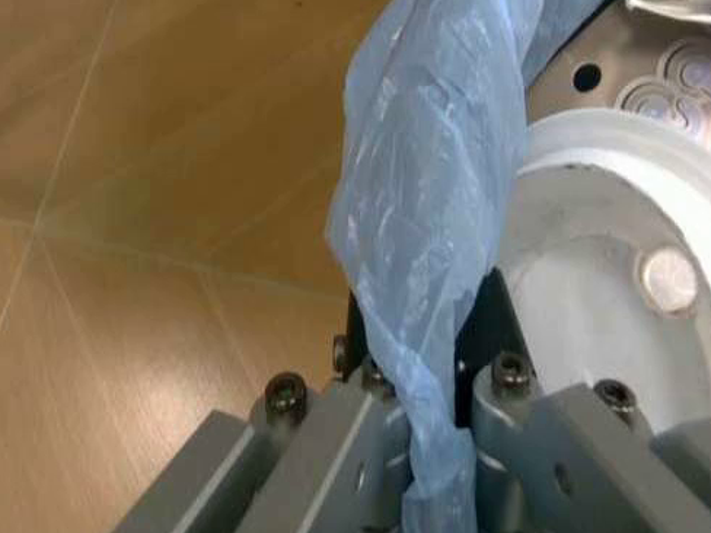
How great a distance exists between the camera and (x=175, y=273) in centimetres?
61.6

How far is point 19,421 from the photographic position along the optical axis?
0.556 m

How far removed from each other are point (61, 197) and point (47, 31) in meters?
0.201

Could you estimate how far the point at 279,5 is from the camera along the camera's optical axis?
2.417 feet

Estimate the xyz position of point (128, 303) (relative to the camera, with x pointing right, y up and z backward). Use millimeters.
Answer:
(-278, -34, -600)

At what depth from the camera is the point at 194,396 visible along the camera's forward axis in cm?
58.1

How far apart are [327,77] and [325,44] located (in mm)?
46

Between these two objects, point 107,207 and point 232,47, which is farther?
point 232,47

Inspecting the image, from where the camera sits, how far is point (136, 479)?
0.553 metres

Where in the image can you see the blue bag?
(443, 146)

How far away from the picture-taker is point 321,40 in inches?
28.65

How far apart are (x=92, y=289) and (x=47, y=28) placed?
1.011 ft

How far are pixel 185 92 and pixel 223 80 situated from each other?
0.054 meters

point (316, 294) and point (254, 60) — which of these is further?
point (254, 60)

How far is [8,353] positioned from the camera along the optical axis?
22.54 inches

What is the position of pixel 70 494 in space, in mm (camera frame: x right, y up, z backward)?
(-312, -188, -541)

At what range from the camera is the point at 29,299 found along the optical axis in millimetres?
591
